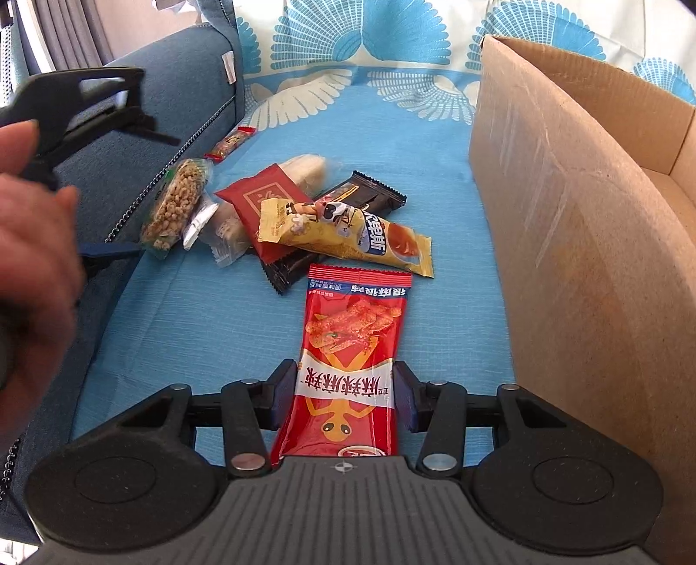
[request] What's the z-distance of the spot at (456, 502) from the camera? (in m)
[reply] 0.045m
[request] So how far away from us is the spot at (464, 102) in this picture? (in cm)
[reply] 37.1cm
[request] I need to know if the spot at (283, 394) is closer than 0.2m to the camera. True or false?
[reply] True
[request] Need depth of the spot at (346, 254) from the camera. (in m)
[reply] 0.215m
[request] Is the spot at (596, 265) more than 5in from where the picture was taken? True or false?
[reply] False
